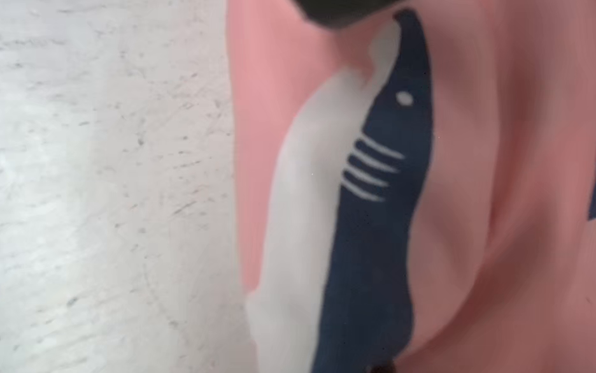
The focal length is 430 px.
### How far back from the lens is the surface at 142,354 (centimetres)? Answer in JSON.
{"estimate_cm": 12.6}

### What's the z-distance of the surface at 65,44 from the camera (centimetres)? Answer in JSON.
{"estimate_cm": 12.0}

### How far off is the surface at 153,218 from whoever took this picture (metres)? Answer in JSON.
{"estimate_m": 0.125}

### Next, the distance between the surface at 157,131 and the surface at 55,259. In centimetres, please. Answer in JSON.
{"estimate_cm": 3.9}

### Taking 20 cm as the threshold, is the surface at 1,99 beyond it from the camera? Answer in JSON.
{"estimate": false}

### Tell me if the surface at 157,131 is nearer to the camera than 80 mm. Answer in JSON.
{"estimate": false}

